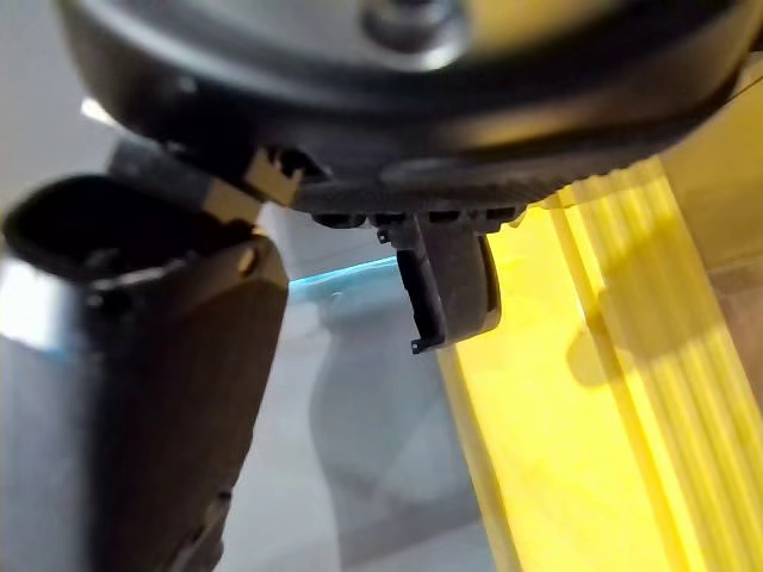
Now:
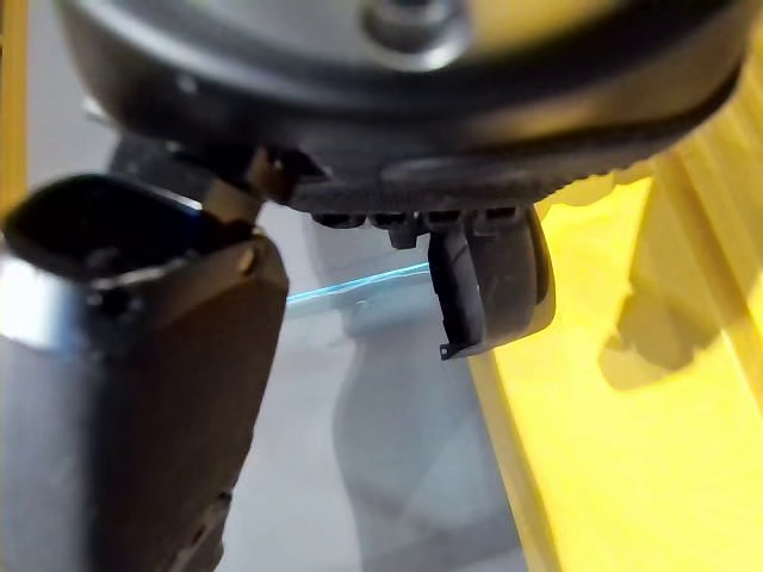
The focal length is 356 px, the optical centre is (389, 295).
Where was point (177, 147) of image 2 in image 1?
on the gripper
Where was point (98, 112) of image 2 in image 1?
on the gripper
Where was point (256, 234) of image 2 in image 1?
on the gripper
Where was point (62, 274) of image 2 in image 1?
on the gripper
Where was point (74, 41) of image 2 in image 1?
on the gripper
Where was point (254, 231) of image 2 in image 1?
on the gripper
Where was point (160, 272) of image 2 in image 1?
on the gripper
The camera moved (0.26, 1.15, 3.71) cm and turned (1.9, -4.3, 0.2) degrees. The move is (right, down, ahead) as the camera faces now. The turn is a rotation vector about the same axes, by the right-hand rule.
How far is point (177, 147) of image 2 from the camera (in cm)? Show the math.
Match in image 1: it moves with the camera, so can't triangulate
Depth ≈ 5.5 cm
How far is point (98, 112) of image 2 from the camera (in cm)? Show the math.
Match in image 1: it moves with the camera, so can't triangulate
Depth ≈ 5.4 cm
